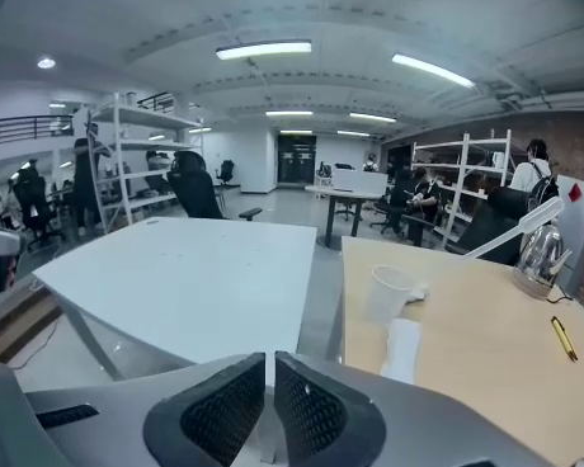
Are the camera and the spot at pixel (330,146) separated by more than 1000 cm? No
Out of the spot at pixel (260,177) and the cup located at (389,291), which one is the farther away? The spot at pixel (260,177)
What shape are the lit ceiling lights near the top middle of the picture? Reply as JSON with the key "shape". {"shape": "long rectangle"}
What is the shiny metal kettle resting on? The kettle is on the light wood-coloured table.
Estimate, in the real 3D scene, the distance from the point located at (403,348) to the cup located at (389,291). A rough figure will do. Approx. 8 cm
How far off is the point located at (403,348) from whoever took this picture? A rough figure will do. Approx. 20 cm
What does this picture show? A wide view of a bright workspace with tables, office chairs, white shelves and several people in the background, seen from above a gripper's two black jaws.
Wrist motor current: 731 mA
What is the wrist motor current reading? 731 mA
